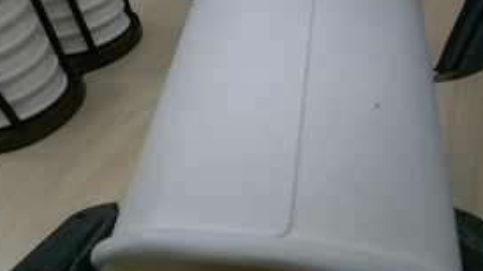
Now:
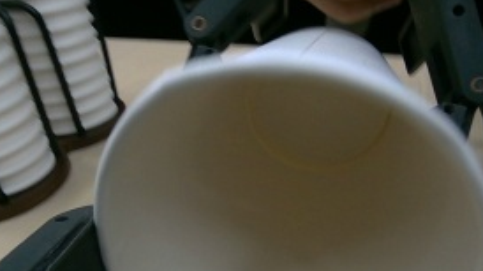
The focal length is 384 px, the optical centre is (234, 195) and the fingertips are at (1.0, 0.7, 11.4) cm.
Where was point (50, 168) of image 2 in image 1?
[63, 90]
